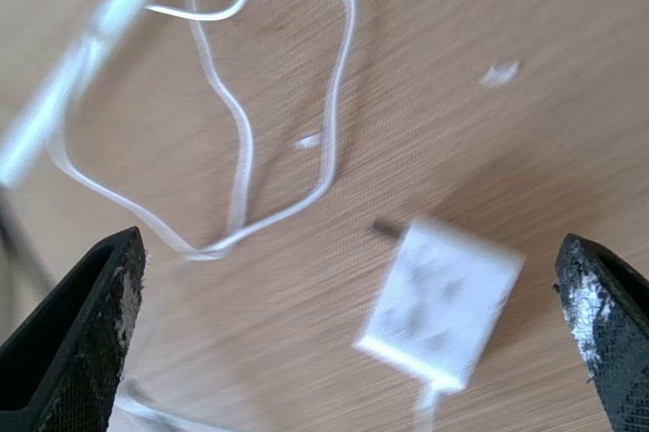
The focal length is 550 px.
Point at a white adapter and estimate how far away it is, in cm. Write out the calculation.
Position in the image: (454, 272)
Endpoints: (385, 281), (492, 329)
Apparent size = √((492 - 385)² + (329 - 281)²) = 117 px
True size ≈ 4.2 cm
Distance from the camera = focal length × true size / apparent size = 550 × 4.2 / 117 = 19.7 cm
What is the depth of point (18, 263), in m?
0.329
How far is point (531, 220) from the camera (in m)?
0.234
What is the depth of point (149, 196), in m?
0.300
